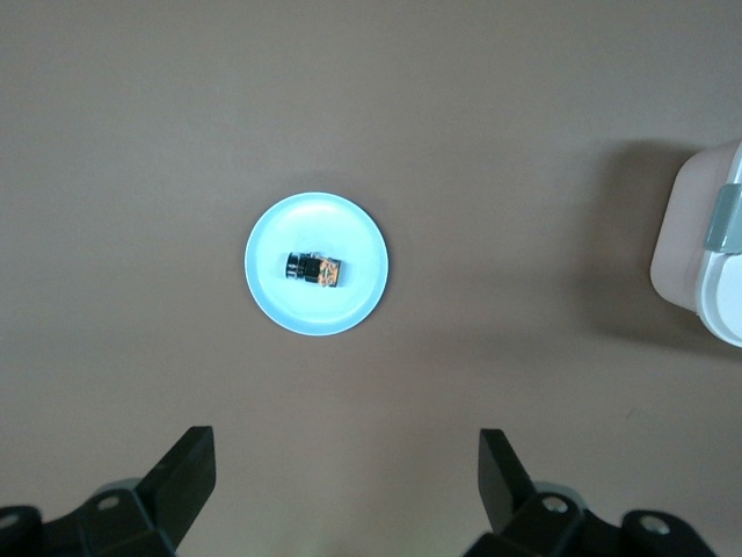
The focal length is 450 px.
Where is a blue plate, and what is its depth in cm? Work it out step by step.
Position in the image: (354, 302)
Endpoints: (245, 264), (388, 264)
Span in the image = 388 - 245 = 143 px
Physical span ≈ 18.8 cm
Distance = focal length × physical span / span in the image = 450 × 18.8 / 143 = 59.2 cm
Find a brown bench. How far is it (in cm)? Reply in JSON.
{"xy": [140, 139], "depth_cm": 58.3}
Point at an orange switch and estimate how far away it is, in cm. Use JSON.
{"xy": [314, 270], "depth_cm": 56.8}
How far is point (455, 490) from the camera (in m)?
0.640
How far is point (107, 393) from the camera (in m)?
0.639
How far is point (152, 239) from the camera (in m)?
0.603
